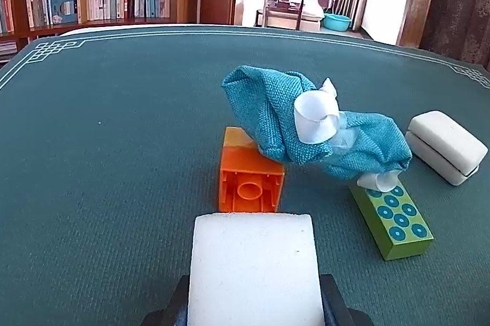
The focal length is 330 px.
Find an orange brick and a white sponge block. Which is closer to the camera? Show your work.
Orange brick: at (249, 184), depth ≈ 16.9 cm
White sponge block: at (255, 275), depth ≈ 10.5 cm
Compare the depths: 10.5 < 16.9
Closer: white sponge block
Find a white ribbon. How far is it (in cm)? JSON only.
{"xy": [317, 119], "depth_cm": 12.0}
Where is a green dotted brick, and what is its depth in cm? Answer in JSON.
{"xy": [395, 220], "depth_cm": 16.8}
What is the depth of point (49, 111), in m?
0.239
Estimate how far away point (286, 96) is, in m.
0.132
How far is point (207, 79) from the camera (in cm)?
29.2
